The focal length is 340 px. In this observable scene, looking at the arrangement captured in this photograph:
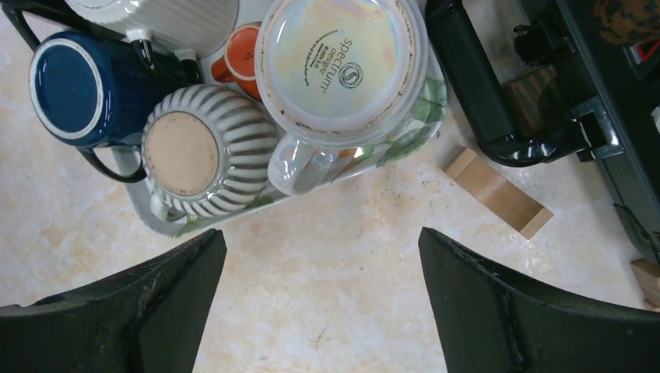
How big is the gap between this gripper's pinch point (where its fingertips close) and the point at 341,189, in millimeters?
146

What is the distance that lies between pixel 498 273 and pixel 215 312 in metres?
0.316

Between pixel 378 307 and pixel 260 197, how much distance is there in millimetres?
144

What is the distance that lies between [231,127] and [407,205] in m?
0.152

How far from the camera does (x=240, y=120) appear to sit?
0.233 metres

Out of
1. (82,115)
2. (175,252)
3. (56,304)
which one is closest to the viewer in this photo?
(56,304)

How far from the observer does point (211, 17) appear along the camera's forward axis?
10.24 inches

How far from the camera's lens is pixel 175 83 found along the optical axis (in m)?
0.263

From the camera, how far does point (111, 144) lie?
26.0 centimetres

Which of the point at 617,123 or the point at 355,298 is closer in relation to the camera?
the point at 617,123

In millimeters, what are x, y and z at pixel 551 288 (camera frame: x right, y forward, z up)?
(55, 83, -25)

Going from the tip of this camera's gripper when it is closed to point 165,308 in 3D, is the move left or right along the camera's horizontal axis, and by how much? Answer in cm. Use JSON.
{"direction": "left", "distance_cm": 4.2}

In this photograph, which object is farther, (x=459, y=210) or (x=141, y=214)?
(x=141, y=214)

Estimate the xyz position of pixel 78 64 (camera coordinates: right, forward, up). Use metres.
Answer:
(-0.177, 0.234, 0.087)

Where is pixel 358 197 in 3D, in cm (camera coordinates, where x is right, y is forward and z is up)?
(2.4, 29.0, -0.8)

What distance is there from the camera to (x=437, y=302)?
126 mm

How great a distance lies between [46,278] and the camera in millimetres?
400

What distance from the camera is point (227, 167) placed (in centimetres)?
22.9

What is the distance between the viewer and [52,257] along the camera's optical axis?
0.393 meters

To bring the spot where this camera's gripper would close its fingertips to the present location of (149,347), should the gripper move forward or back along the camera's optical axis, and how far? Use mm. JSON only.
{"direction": "back", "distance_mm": 63}

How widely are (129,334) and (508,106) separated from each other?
9.29 inches

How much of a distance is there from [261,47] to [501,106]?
15.8 centimetres

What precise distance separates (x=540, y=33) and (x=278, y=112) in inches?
6.35

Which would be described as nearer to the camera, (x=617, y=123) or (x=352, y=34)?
(x=352, y=34)

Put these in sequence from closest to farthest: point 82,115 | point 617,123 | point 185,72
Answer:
point 617,123 < point 82,115 < point 185,72

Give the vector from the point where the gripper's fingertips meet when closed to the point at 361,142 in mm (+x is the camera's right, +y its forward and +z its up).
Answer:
(19, 16, 43)

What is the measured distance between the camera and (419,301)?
0.944ft
